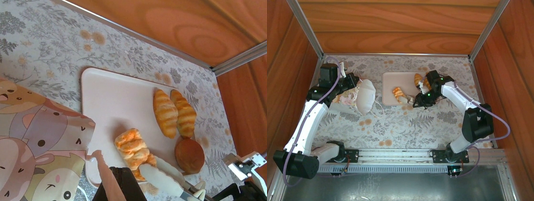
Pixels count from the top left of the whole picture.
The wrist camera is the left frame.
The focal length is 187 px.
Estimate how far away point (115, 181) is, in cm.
7.5
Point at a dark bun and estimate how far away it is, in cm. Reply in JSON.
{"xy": [189, 155], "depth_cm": 49.1}
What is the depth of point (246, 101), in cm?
76.8
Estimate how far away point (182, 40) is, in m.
0.701
